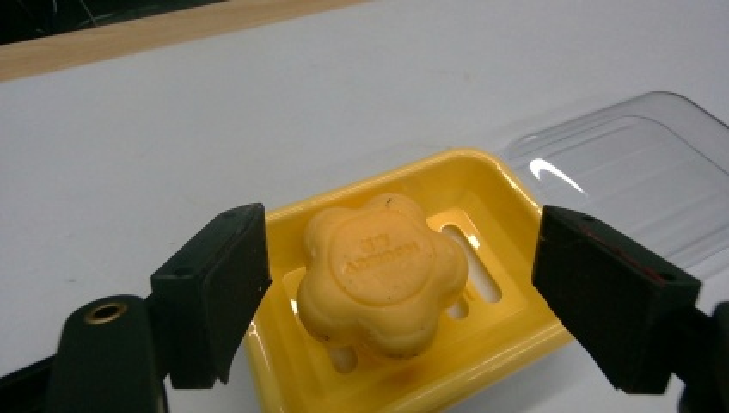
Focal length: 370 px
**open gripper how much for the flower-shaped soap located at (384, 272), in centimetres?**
6.2 centimetres

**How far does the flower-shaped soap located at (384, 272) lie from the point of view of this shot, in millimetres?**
129 millimetres

